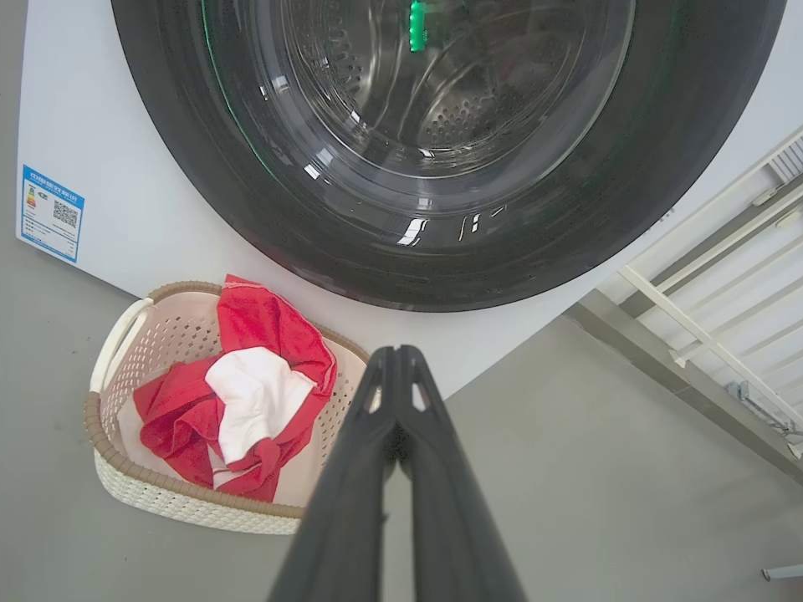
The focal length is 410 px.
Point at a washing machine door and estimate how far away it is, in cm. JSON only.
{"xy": [195, 125], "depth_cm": 33.5}
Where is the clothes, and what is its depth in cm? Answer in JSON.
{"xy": [182, 418], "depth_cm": 36.3}
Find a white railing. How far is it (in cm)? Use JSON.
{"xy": [780, 275], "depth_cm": 128.4}
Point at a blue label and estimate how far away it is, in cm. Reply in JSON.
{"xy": [51, 213], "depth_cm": 43.9}
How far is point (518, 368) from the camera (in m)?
0.980
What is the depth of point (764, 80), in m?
0.311
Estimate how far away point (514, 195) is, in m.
0.389
